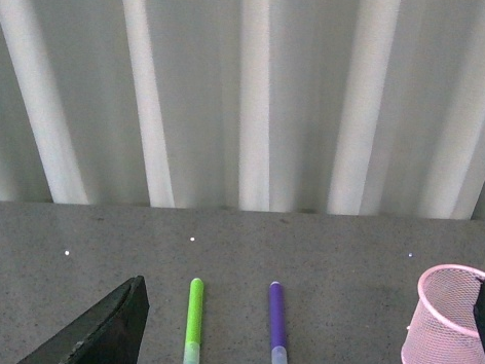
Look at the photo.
the cup target offset from the jaw tips: 144 millimeters to the right, 194 millimeters down and 168 millimeters forward.
jaw alignment to the purple pen: 0 millimeters to the left and 263 millimeters down.
fingers to the purple pen forward along the approach axis: 237 millimeters.
